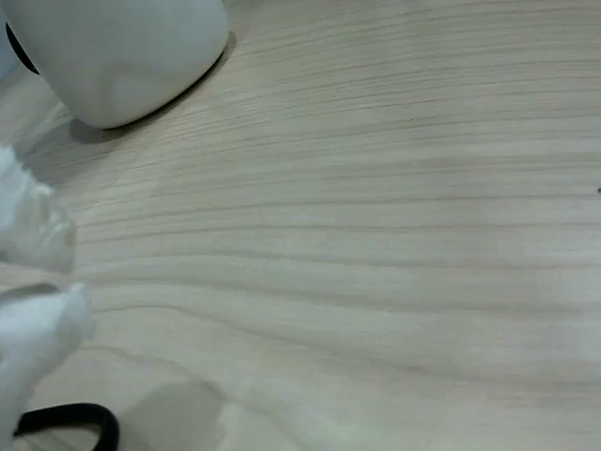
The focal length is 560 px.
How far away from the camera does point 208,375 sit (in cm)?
11.0

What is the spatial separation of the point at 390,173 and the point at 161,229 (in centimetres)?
6.6

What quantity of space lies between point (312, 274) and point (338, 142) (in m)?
0.04

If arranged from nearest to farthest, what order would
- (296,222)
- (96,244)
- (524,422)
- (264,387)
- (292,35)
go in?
(524,422) → (264,387) → (296,222) → (96,244) → (292,35)

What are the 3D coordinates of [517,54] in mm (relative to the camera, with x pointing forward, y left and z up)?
(145, -55, 53)

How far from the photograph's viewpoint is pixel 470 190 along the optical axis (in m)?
0.12

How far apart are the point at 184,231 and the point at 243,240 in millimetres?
22

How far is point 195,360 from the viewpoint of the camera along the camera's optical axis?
11.4 cm

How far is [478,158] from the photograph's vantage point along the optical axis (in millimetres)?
122

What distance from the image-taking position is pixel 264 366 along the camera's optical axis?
0.348 feet

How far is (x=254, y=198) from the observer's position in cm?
14.4

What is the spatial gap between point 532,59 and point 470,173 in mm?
49

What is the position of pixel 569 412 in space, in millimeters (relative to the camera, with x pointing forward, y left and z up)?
(76, -38, -27)

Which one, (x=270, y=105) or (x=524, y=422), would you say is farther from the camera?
(x=270, y=105)

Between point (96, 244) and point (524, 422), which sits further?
point (96, 244)

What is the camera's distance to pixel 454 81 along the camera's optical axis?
0.480ft

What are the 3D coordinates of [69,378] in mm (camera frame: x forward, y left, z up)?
(125, 66, -36)

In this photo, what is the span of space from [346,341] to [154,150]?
117mm

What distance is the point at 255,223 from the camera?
137 millimetres

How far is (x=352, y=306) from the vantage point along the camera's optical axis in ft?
0.35

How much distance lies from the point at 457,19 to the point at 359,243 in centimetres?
9.9

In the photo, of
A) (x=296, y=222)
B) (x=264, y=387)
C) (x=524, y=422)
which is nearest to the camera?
(x=524, y=422)

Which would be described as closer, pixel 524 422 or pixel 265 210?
pixel 524 422
